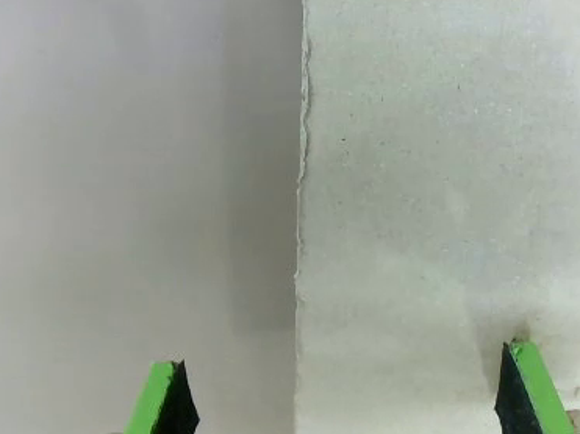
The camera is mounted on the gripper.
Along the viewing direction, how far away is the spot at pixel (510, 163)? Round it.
12 centimeters
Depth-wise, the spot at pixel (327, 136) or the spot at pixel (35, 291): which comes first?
the spot at pixel (327, 136)
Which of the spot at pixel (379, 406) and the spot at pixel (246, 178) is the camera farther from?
the spot at pixel (246, 178)
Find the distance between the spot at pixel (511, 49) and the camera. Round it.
11 centimeters
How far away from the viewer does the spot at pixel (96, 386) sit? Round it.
29 centimeters
